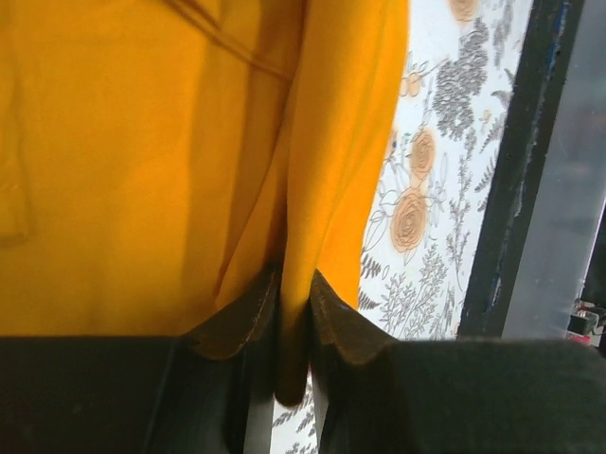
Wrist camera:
Please find the distance between the cloth at [142, 161] and the gripper's fingertips. Use mm.
70 mm

